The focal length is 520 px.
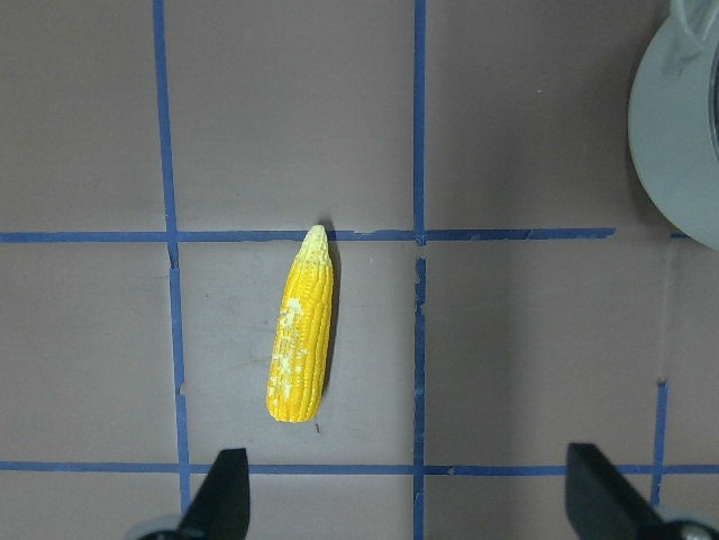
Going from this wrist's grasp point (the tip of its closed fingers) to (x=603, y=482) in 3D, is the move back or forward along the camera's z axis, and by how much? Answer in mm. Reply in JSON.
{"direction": "back", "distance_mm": 38}

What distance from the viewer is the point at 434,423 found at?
1.713 feet

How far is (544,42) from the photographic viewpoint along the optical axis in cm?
47.1

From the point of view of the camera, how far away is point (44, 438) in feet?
1.754

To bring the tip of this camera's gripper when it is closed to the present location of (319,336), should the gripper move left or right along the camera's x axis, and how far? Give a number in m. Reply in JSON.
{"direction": "left", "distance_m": 0.051}

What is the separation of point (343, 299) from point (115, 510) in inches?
12.94

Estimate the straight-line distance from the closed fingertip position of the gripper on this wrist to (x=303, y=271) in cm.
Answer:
32.1

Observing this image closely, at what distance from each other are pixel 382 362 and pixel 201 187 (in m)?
0.244

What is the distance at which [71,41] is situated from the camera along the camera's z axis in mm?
481

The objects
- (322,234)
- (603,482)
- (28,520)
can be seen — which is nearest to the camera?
(603,482)

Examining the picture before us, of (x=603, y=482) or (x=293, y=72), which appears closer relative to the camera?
(x=603, y=482)

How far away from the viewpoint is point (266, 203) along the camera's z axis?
1.632ft

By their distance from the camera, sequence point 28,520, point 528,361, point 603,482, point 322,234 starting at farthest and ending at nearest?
point 28,520
point 528,361
point 322,234
point 603,482

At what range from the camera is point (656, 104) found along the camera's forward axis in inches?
16.34

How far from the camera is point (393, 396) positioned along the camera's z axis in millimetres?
520

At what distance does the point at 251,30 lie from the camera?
18.74 inches

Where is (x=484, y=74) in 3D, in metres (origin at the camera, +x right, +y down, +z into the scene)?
(0.112, -0.180, 0.476)

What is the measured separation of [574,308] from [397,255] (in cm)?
17.9

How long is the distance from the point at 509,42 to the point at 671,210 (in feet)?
0.673

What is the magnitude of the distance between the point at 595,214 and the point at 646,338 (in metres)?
0.132

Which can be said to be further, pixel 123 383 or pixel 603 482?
pixel 123 383

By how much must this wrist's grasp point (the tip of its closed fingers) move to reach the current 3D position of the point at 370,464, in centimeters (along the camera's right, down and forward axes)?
(-0.5, 13.8, 37.0)

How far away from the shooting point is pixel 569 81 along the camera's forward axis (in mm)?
475

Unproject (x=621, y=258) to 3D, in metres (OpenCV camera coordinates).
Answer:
(0.247, -0.013, 0.496)

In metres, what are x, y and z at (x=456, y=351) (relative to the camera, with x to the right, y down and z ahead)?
(0.092, 0.078, 0.512)

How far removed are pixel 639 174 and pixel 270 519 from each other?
0.490 meters

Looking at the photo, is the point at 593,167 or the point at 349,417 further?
the point at 349,417
